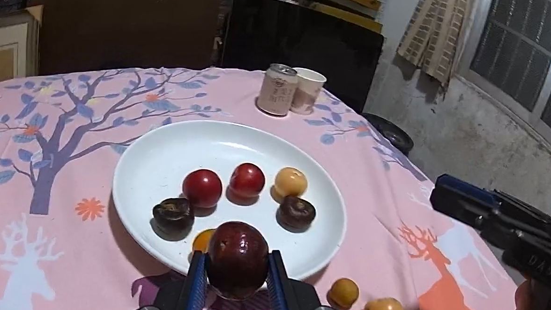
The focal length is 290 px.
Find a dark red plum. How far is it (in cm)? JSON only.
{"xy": [238, 266], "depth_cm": 10.8}
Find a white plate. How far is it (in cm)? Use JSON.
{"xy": [155, 162], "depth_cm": 33.3}
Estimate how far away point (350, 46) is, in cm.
141.9
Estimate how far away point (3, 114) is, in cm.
36.6
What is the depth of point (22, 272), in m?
0.200
